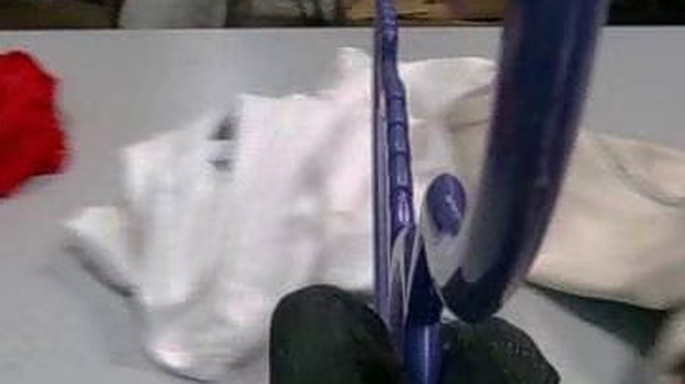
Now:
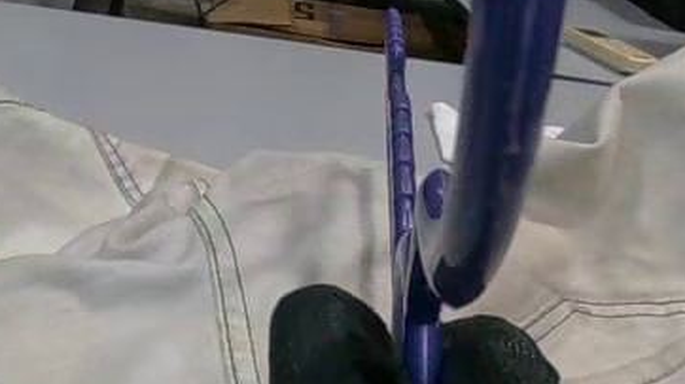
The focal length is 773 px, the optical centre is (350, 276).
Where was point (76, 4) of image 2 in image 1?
[226, 21]
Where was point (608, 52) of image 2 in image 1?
out of view
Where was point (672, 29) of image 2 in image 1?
out of view
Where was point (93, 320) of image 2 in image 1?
out of view
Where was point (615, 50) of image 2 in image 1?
out of view
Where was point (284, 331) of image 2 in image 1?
on the gripper
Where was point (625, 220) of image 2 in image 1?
out of view
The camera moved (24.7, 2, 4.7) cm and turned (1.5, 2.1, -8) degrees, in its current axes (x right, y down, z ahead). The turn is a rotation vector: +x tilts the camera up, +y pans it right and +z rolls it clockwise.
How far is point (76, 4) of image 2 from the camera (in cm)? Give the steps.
Match in image 1: (226, 21)
Lens distortion: small
Without the rotation = (226, 21) rotated by (-1.5, -2.1, 8) degrees = (233, 25)
Parallax in x = 233 - 76 = 157 px
Pixels from centre = 233 - 350 = -117 px
Depth = (focal length * move right - pixels from centre * move ahead) / parallax = (773 * 24.7 - (-117) * 4.7) / 157 = (19093.1 - (-549.9)) / 157 = 19643 / 157 = 125.1 cm
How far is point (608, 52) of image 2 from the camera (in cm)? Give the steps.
Match in image 1: out of view, so can't triangulate
Depth by eye ≈ 80.6 cm
